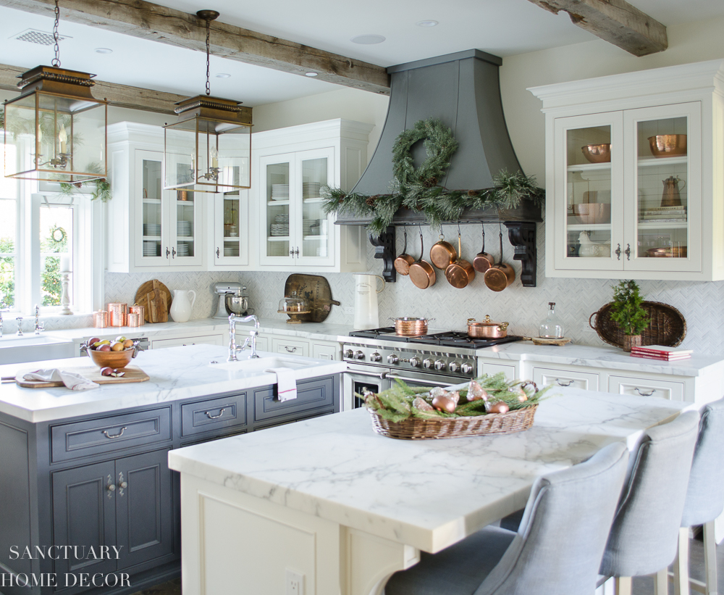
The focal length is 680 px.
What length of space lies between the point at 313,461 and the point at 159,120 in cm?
496

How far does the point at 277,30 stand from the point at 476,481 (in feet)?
10.5

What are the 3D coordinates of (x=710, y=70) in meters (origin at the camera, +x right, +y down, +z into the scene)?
(1.80, -1.17, 3.51)

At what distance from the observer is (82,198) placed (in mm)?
5625

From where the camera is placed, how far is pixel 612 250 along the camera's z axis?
154 inches

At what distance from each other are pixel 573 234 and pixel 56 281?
407cm

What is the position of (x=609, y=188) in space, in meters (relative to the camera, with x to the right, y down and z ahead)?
(1.43, -0.63, 3.92)

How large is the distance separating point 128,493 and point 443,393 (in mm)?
1547

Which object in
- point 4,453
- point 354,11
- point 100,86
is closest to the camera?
point 4,453

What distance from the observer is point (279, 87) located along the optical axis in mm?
5613

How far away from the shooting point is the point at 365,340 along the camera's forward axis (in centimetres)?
482

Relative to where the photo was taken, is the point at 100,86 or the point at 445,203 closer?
the point at 445,203

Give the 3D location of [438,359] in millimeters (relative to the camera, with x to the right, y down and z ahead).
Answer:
(496, 400, 4410)

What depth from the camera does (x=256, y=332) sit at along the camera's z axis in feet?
12.4

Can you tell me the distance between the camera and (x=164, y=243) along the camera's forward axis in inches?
224

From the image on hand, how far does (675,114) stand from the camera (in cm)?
369

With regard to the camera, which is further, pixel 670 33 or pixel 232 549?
pixel 670 33

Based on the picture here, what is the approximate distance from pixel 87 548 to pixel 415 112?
11.3 ft

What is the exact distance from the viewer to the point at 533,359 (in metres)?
4.02

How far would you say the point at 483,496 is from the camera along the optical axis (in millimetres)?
1629

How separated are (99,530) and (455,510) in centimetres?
191

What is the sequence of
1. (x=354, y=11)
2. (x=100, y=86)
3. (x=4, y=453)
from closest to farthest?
(x=4, y=453)
(x=354, y=11)
(x=100, y=86)

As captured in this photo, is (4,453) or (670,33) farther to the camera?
(670,33)
